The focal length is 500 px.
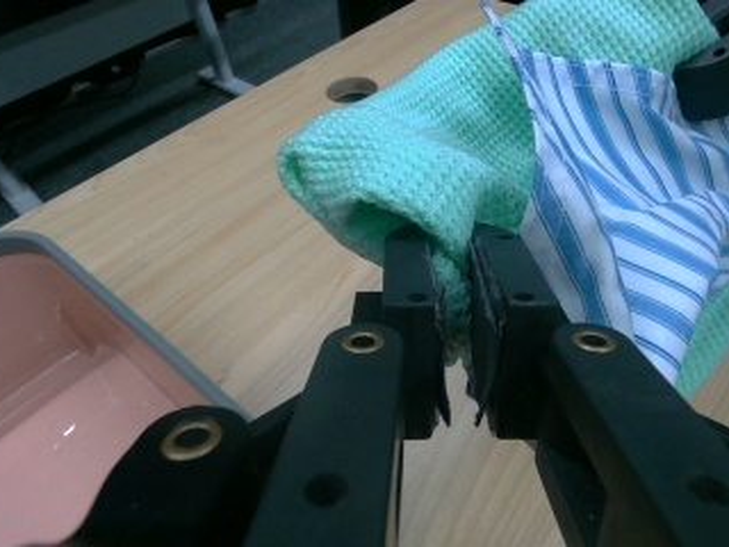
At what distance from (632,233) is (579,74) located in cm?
5.3

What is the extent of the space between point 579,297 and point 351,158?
0.058 metres

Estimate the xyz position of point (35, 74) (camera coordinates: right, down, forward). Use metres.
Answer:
(-0.909, -0.554, 1.460)

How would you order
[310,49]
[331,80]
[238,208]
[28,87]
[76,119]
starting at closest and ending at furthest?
[238,208] → [331,80] → [28,87] → [76,119] → [310,49]

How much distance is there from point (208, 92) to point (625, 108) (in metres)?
1.977

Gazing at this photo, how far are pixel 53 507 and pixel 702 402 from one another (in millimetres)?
325

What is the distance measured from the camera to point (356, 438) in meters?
0.056

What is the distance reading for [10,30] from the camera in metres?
1.445

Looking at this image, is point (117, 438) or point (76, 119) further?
point (76, 119)

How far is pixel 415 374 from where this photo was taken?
0.266 ft

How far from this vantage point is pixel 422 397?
0.082 meters

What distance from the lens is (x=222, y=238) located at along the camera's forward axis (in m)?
0.365

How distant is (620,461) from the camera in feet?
0.164

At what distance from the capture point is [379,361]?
6.9 cm

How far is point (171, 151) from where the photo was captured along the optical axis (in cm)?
44.8

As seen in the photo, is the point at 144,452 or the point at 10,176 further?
the point at 10,176

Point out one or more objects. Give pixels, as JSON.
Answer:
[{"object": "green waffle-weave towel", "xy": [443, 147]}]

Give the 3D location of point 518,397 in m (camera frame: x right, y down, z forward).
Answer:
(0.026, 0.021, 0.080)
